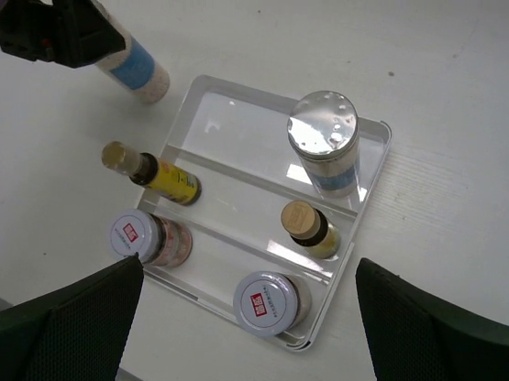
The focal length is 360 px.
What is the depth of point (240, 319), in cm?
34.0
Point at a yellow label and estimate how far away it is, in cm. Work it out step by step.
Position in the image: (176, 183)
Opposite edges: (167, 198), (181, 169)
Apparent size = sqrt((181 - 167)**2 + (198 - 169)**2) = 32 px
Real size ~ 3.9 cm
Distance = focal length * real size / apparent size = 360 * 3.9 / 32 = 43.9 cm
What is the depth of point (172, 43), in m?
0.531
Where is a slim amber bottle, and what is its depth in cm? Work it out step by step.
Position in the image: (151, 173)
Opposite edges: (144, 186), (157, 159)
Apparent size = sqrt((157 - 144)**2 + (186 - 159)**2) = 30 px
Real size ~ 3.2 cm
Distance = focal length * real size / apparent size = 360 * 3.2 / 30 = 38.4 cm
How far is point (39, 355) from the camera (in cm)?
8.2
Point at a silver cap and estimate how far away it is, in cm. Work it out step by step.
Position in the image: (323, 119)
Opposite edges: (288, 125), (357, 125)
Apparent size = 357 - 288 = 69 px
Real size ~ 5.6 cm
Distance = focal length * real size / apparent size = 360 * 5.6 / 69 = 29.2 cm
